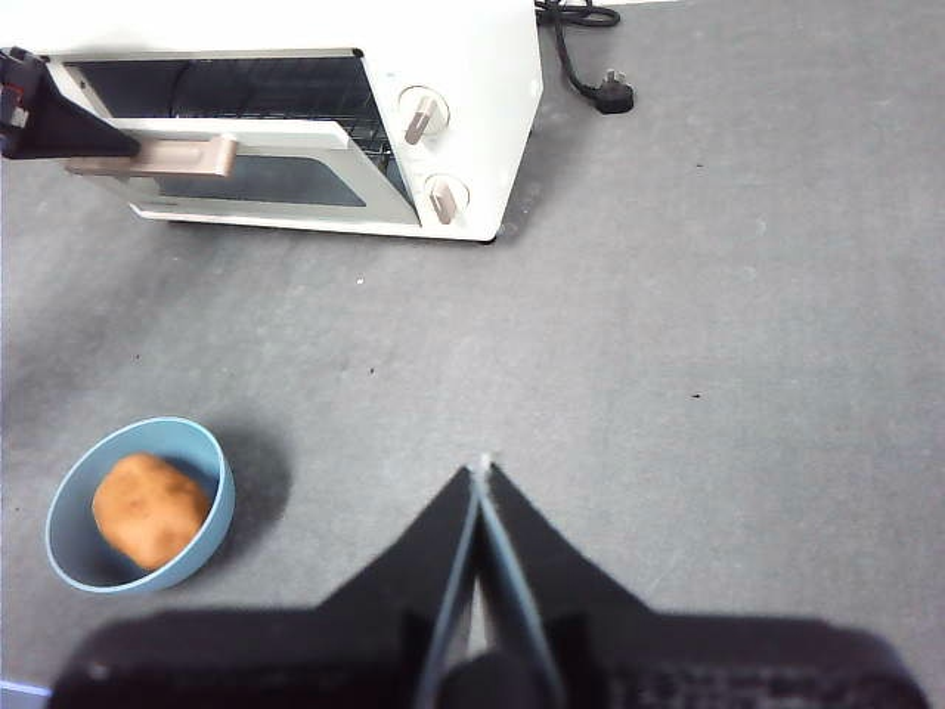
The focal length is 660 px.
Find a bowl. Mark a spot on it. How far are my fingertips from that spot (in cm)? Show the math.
Where the fingertips would meet: pixel (483, 480), depth ≈ 13.4 cm
Bowl: pixel (208, 466), depth ≈ 47.5 cm
Forward = object depth - fingertip depth = 47.5 - 13.4 = 34.1 cm
Right of the fingertips ≈ -19.6 cm
Down from the fingertips ≈ 5.5 cm
Total distance = √(forward² + right² + down²) = √(34.1² + (-19.6)² + 5.5²) = 39.7 cm
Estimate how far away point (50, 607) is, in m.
0.459
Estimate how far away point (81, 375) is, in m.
0.574
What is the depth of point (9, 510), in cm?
50.8
